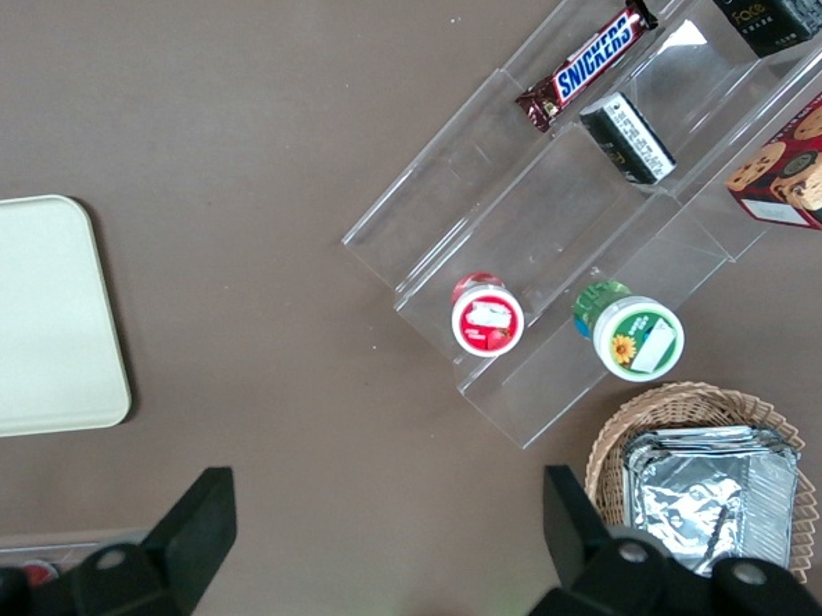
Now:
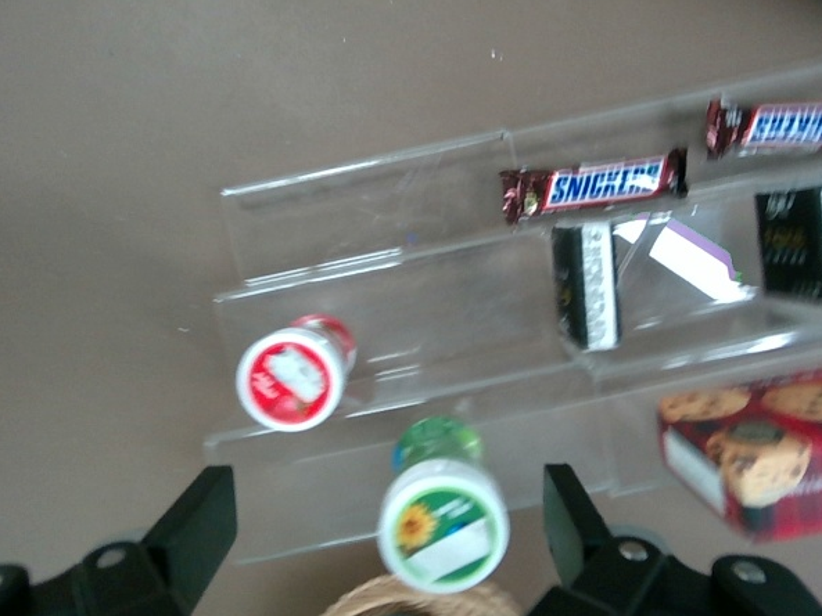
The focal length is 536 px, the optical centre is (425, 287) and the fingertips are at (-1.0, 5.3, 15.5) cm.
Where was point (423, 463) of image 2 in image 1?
[602, 313]
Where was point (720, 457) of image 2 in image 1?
[783, 192]
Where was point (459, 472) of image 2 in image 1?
[628, 302]
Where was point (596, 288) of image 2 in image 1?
[637, 138]
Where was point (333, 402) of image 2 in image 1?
[521, 316]
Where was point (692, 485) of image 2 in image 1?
[779, 219]
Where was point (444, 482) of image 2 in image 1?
[624, 313]
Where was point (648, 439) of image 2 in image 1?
[733, 211]
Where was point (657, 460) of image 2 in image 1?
[748, 219]
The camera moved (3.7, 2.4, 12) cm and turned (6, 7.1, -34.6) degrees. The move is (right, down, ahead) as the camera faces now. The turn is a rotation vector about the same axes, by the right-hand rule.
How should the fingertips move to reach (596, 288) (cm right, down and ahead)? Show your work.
Match in image 1: (637, 138)
Lens distortion: small
Corrected for the turn = (637, 138) rotated by (-6, -7.1, 34.6) degrees = (593, 318)
Parallax in y = 318 − 288 = 30 px
Pixels from centre = 318 − 287 = 31 px
Depth = (focal length × move down − pixels from centre × move ahead) / parallax = (536 × 2.4 − 31 × 12) / 30 = (1286.4 − 372) / 30 = 914.4 / 30 = 30.5 cm
Right of the camera = (x − centre x) × depth / focal length = (596 − 425) × 30.5 / 536 = 9.7 cm
Down from the camera = (y − centre y) × depth / focal length = (288 − 287) × 30.5 / 536 = 0.1 cm
From the fingertips = (right, down, depth) − fingertips = (9.7, 0.1, 30.5) − (-1.0, 5.3, 15.5) = (10.7, -5.2, 15.0) cm
Would the fingertips close on that exact spot? no
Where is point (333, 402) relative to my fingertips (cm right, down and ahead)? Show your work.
Match in image 1: (521, 316)
Lens distortion: small
Corrected for the turn = (521, 316) rotated by (-6, -7.1, 34.6) degrees = (408, 399)
Parallax in x = 408 − 333 = 75 px
Pixels from centre = 408 − 425 = -17 px
Depth = (focal length × move right − pixels from centre × move ahead) / parallax = (536 × 3.7 − (-17) × 12) / 75 = (1983.2 − (-204)) / 75 = 2187.2 / 75 = 29.2 cm
Right of the camera = (x − centre x) × depth / focal length = (333 − 425) × 29.2 / 536 = -5.0 cm
Down from the camera = (y − centre y) × depth / focal length = (402 − 287) × 29.2 / 536 = 6.3 cm
From the fingertips = (right, down, depth) − fingertips = (-5.0, 6.3, 29.2) − (-1.0, 5.3, 15.5) = (-4.0, 1.0, 13.7) cm
Would the fingertips close on that exact spot? no
